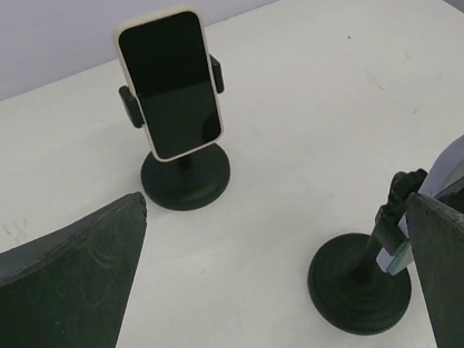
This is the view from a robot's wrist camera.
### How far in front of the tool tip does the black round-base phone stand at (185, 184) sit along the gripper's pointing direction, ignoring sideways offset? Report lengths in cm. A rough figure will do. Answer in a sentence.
The black round-base phone stand at (185, 184) is 23 cm ahead.

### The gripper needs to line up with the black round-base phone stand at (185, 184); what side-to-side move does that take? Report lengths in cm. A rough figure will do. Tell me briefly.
About 12 cm to the left, I think.

